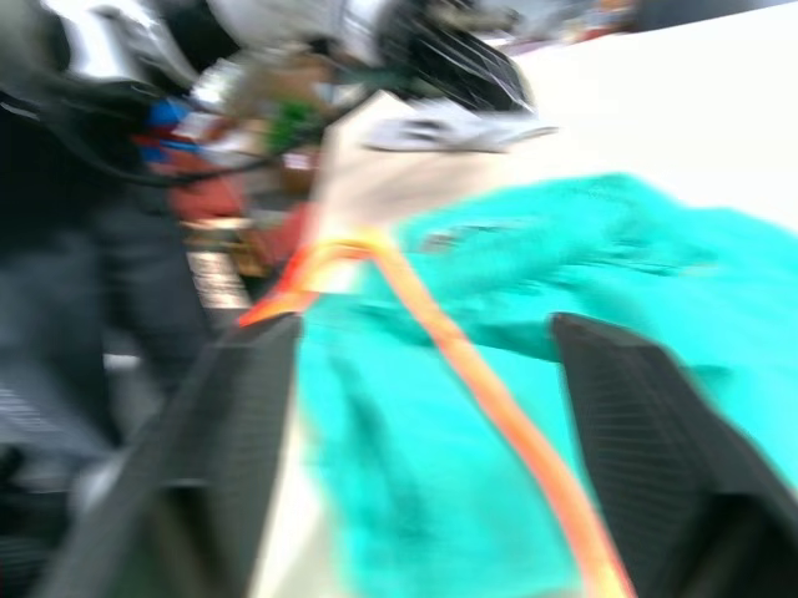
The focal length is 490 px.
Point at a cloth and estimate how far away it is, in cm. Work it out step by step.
Location: (442, 125)
Opposite edges: (377, 125), (554, 127)
Span in pixels = √((554 - 377)² + (127 - 125)²) = 177 px
Actual span ≈ 18.6 cm
Distance = focal length × actual span / span in pixels = 490 × 18.6 / 177 = 51.5 cm
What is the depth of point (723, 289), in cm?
21.7
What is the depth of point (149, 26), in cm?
29.8
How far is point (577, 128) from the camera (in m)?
0.471
